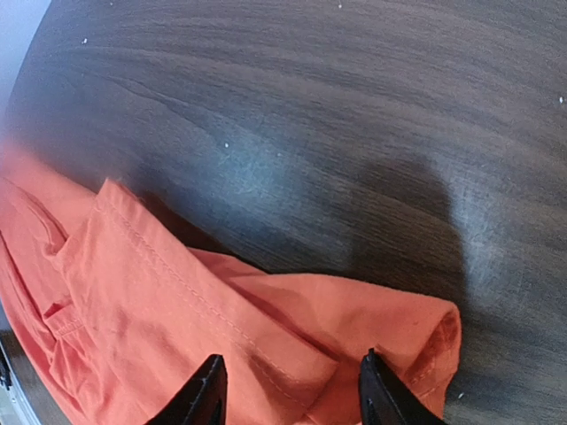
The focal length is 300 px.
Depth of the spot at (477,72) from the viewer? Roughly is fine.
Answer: 9 cm, roughly.
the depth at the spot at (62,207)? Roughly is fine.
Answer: Roughly 19 cm.
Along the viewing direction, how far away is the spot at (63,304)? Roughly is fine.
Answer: Close to 18 cm.
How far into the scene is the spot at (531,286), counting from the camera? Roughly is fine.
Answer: It's roughly 8 cm from the lens.
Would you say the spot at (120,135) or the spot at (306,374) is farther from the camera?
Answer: The spot at (120,135) is deeper.
